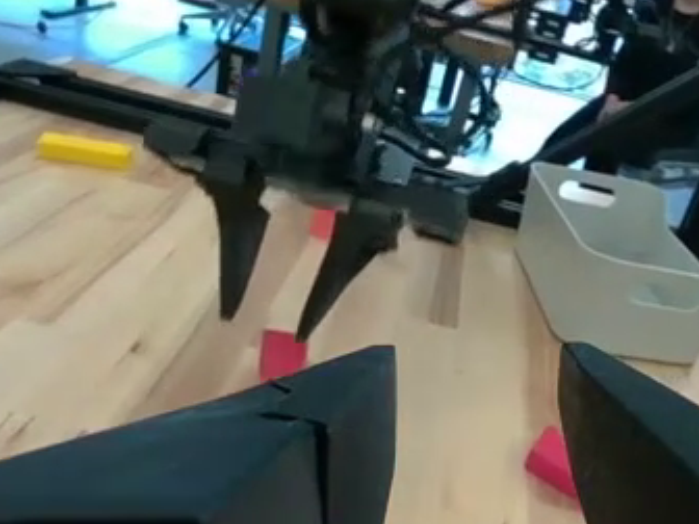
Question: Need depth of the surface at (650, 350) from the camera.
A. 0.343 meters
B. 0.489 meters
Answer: B

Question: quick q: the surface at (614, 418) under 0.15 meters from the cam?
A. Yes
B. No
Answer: A

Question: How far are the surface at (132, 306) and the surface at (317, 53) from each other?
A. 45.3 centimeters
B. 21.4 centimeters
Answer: B

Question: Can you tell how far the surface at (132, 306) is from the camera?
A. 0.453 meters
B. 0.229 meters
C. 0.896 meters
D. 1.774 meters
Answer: A

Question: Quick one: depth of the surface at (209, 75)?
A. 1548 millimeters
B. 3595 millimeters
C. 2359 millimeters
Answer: B

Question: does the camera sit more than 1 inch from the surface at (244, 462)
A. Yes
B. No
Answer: A

